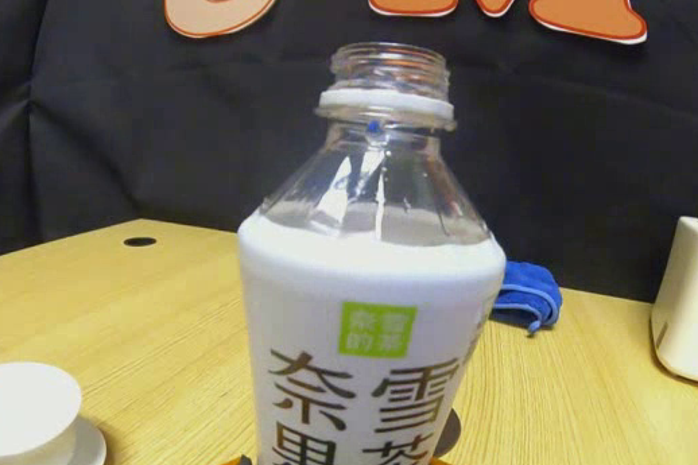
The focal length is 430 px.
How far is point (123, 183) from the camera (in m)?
0.690
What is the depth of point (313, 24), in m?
0.473
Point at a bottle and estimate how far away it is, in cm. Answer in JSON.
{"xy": [371, 258], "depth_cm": 6.9}
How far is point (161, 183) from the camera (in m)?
0.662
